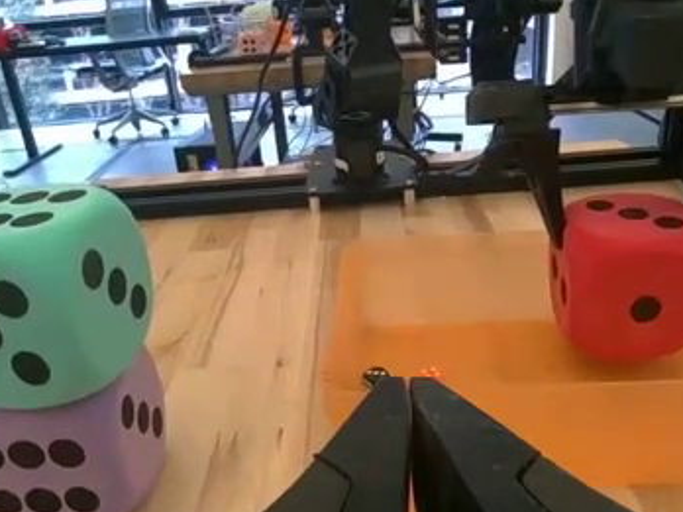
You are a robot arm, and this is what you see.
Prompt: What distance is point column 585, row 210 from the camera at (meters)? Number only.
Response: 0.380

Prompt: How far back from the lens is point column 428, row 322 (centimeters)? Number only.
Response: 46.8

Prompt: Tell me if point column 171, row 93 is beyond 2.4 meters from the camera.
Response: Yes.

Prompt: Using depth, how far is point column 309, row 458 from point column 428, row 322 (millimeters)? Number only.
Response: 157

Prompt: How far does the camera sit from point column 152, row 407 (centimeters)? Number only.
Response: 34.3

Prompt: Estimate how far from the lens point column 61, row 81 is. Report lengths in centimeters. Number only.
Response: 429.9

